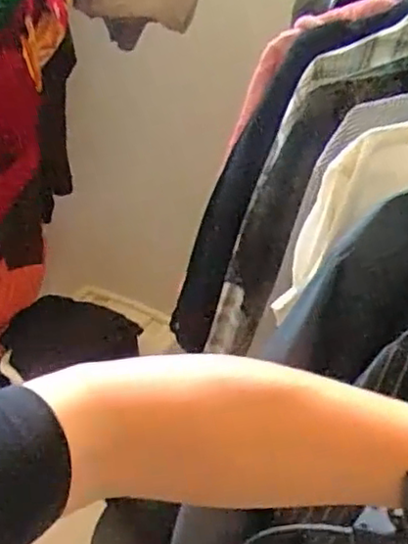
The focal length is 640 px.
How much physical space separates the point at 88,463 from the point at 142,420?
0.03 metres

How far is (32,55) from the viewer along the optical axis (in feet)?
4.75

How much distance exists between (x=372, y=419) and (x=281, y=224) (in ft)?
2.44

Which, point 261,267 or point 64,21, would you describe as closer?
point 261,267

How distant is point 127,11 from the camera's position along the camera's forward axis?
4.698 feet

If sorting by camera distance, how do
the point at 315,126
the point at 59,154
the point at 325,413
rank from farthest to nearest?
the point at 59,154, the point at 315,126, the point at 325,413

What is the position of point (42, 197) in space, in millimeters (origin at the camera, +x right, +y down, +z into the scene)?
(-421, -194, 1643)

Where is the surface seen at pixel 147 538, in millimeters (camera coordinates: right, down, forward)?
(-118, 554, 1315)

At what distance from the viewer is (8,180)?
1458mm

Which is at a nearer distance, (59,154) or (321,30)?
(321,30)

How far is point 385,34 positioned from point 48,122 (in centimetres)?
81.3

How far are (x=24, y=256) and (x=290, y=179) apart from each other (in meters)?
0.99

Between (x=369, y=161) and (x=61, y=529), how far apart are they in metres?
1.03

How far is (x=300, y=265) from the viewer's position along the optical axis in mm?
889

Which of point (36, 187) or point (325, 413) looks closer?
point (325, 413)

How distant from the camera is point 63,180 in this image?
5.435 ft

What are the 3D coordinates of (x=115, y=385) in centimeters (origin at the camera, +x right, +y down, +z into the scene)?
(-4.2, 5.4, 29.9)

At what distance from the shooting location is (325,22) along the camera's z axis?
114.4 centimetres

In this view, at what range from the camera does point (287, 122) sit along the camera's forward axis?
1047 mm

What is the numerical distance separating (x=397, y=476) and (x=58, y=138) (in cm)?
139.8

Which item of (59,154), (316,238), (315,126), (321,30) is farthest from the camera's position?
(59,154)

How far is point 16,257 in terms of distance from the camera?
1.73 meters

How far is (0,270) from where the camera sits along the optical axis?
1.75 metres
